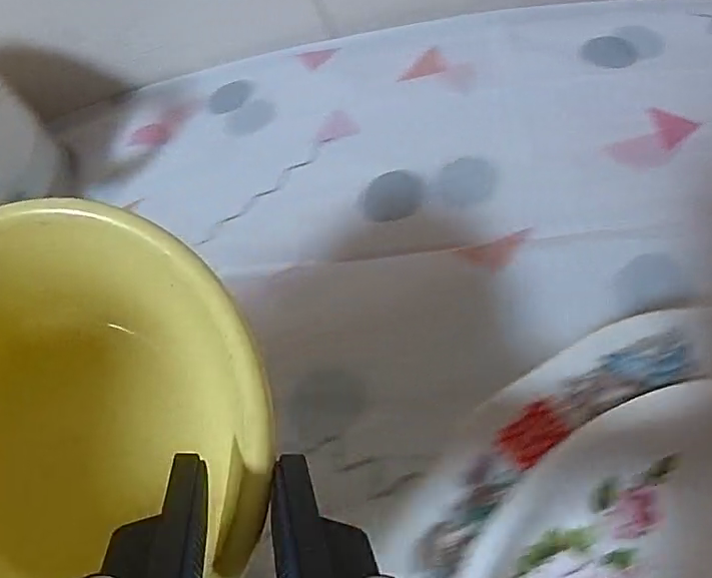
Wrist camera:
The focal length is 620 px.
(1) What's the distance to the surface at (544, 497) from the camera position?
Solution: 16.1 cm
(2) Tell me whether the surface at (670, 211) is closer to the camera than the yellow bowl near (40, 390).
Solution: Nope
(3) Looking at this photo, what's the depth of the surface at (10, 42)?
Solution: 36.9 cm
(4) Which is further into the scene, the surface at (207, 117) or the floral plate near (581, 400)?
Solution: The surface at (207, 117)
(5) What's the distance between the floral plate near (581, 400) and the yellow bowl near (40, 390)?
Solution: 15.4 cm
